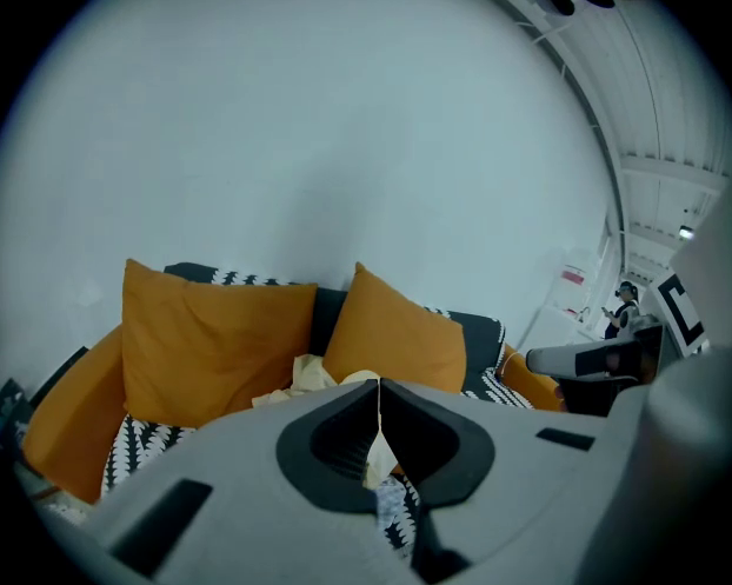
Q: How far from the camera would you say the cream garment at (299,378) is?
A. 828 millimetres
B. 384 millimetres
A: B
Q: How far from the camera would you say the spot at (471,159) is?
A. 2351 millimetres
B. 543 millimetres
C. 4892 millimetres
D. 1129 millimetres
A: B
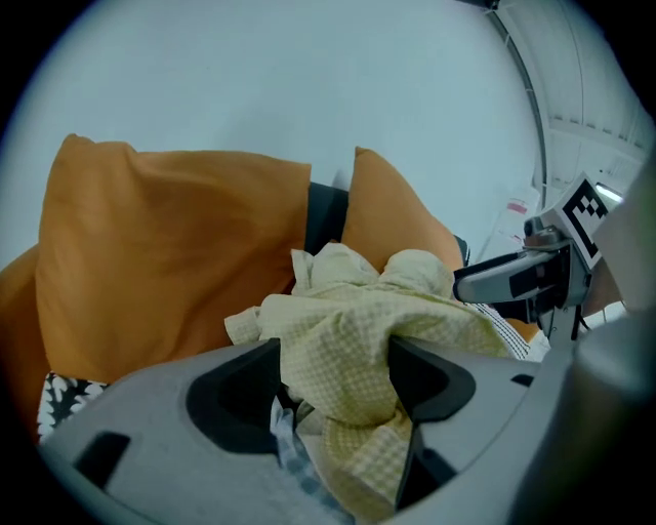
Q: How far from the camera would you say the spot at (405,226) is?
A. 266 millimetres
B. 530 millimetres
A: A
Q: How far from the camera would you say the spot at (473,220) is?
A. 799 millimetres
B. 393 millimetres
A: A
